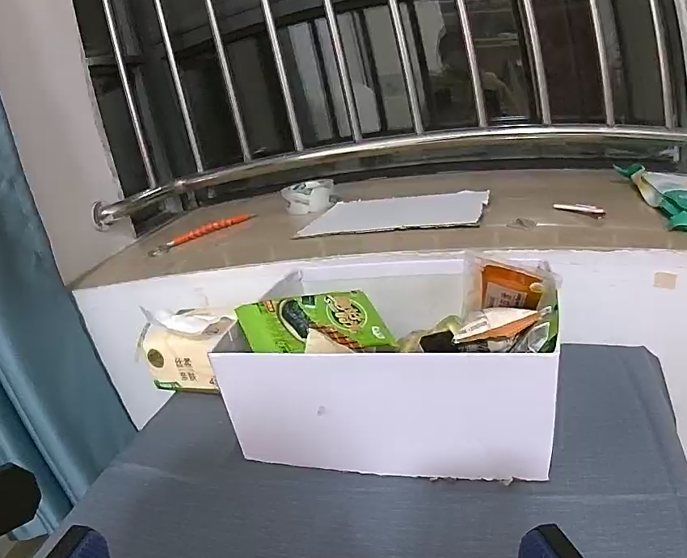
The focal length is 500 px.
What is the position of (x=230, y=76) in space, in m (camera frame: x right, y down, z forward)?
(-0.228, -0.446, 0.991)

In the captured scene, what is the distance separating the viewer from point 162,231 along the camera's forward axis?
1.05m

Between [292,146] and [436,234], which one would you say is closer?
[436,234]

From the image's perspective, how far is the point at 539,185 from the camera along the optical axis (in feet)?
2.71

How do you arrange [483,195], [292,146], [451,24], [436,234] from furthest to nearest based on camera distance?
[292,146] → [451,24] → [483,195] → [436,234]

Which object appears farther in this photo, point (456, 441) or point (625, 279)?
point (625, 279)

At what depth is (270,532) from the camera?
1.147 ft

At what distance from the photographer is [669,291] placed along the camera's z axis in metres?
0.49

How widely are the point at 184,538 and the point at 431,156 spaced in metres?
0.93

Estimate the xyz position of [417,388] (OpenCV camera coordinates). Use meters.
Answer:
(0.054, 0.078, 0.352)

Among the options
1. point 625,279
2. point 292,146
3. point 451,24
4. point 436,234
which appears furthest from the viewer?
point 292,146

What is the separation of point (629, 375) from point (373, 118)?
0.73 meters

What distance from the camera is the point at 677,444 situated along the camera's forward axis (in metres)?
0.36

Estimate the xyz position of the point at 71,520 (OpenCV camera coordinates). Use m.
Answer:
(-0.265, 0.223, 0.388)

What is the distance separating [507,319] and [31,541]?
1.18m

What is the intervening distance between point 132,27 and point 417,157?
0.75 metres

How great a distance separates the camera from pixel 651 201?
0.66 meters

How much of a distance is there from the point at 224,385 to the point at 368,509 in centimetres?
16.2

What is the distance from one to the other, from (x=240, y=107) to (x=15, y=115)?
473mm

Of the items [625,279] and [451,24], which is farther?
[451,24]

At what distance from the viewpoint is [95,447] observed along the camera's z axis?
75.3 centimetres

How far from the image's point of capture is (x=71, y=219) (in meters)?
0.85

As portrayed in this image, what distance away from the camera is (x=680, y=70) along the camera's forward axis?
31.56 inches
